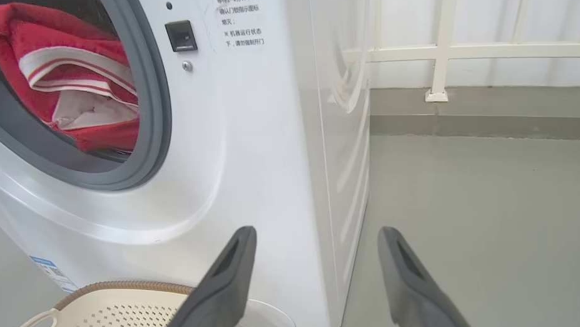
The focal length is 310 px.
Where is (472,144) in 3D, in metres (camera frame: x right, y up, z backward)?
(0.564, 0.060, -0.936)

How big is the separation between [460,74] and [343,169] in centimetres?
96.3

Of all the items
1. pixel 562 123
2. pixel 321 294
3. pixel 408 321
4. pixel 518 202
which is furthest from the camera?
pixel 562 123

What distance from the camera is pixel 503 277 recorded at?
517 mm

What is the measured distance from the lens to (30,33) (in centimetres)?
30.8

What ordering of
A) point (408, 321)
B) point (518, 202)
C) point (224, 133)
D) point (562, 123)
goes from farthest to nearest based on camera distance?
point (562, 123)
point (518, 202)
point (224, 133)
point (408, 321)

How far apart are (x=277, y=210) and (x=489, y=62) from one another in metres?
1.13

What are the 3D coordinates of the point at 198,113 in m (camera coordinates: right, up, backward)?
(-0.083, 0.045, -0.293)

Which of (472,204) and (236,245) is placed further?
(472,204)

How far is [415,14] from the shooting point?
102.3 centimetres

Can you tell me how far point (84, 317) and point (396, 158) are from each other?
0.84m

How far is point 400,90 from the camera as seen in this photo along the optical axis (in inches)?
47.43

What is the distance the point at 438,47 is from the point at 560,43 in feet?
1.11

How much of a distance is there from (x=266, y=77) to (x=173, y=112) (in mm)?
116

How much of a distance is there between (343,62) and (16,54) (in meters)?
0.33

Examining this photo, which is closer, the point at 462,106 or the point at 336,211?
the point at 336,211

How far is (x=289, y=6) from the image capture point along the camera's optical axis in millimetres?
213

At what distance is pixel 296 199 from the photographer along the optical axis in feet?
0.94

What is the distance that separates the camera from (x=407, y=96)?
1.15m

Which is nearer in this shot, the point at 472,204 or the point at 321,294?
the point at 321,294

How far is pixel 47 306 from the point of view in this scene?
630mm

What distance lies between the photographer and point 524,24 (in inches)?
36.50

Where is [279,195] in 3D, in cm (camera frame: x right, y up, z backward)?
(-1.0, -3.0, -29.2)
